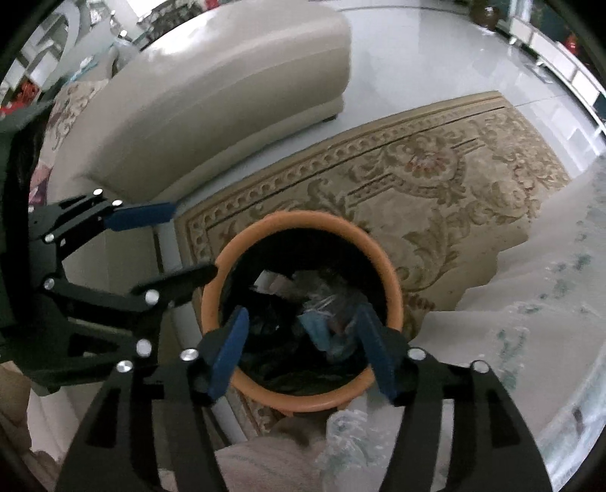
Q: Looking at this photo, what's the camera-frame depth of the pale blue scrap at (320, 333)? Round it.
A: 14 inches or so.
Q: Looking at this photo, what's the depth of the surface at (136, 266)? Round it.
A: 19 inches or so.
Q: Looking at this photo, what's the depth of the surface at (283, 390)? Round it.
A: 10 inches or so.
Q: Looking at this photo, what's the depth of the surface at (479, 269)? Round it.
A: 18 inches or so.
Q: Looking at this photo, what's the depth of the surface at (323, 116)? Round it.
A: 24 inches or so.
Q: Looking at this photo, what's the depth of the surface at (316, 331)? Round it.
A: 14 inches or so.
